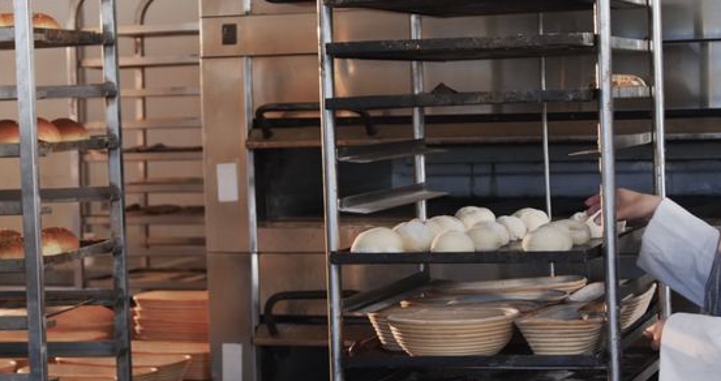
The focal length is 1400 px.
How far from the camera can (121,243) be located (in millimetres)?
3620

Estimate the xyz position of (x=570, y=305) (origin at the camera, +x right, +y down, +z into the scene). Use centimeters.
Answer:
(42, 23, 279)

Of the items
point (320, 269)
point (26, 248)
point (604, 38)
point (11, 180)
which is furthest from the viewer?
point (11, 180)

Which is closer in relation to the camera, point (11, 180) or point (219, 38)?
point (219, 38)

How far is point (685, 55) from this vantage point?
3.61m

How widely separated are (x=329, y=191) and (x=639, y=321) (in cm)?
80

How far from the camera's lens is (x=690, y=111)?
3627 mm

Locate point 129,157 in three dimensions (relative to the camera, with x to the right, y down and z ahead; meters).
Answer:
(-0.88, -0.13, 5.35)

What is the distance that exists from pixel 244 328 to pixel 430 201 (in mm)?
645

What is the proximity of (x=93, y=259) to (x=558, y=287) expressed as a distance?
3.63 metres

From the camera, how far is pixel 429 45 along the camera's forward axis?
2557mm

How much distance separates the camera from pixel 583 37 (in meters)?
2.47

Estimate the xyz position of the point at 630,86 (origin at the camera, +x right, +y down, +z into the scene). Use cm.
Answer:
(53, -20, 275)

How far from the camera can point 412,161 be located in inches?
160

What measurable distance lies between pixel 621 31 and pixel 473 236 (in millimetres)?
1513

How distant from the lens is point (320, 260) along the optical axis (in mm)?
3831

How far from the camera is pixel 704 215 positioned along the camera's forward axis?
355 centimetres

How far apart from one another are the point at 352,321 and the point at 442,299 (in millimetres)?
1043

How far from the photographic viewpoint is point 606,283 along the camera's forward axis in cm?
255

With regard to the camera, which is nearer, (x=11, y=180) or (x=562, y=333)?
(x=562, y=333)

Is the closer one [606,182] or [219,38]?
[606,182]

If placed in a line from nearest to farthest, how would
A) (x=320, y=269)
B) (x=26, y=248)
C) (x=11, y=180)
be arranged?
(x=26, y=248) → (x=320, y=269) → (x=11, y=180)

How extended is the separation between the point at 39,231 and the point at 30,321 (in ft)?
0.67
